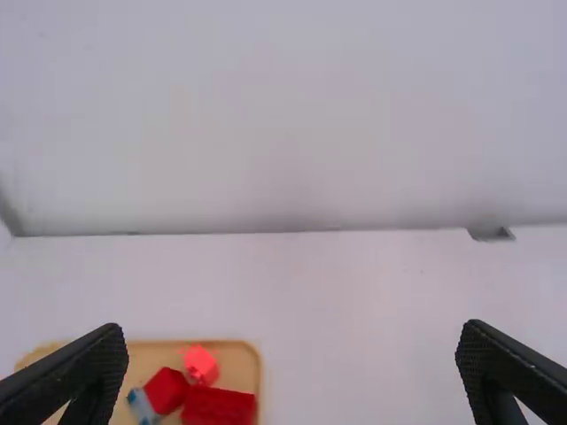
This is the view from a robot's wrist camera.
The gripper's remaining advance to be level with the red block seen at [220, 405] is 14.0 cm.
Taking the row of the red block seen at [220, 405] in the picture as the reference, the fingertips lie above it.
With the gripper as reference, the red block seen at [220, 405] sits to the left.
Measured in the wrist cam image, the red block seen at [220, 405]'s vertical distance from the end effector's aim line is 22.8 cm down.
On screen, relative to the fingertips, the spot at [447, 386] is lower.
